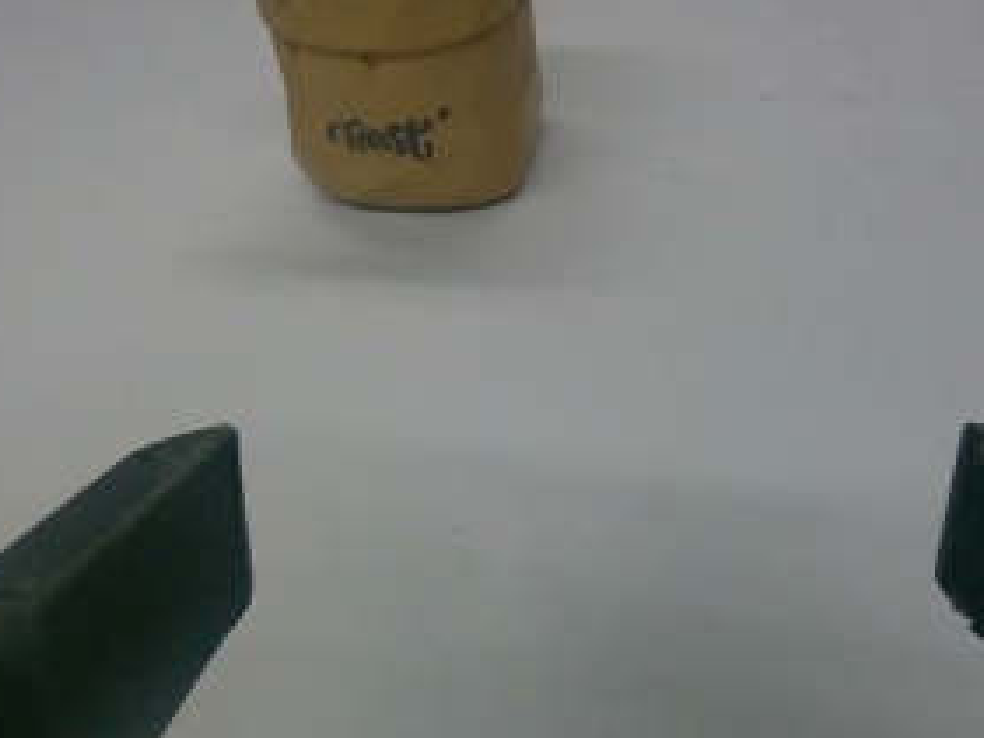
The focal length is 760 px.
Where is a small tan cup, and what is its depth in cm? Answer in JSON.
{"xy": [404, 61], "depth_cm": 20.1}
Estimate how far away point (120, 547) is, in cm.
6.8
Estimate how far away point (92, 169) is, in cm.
29.0
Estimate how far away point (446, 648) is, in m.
0.167
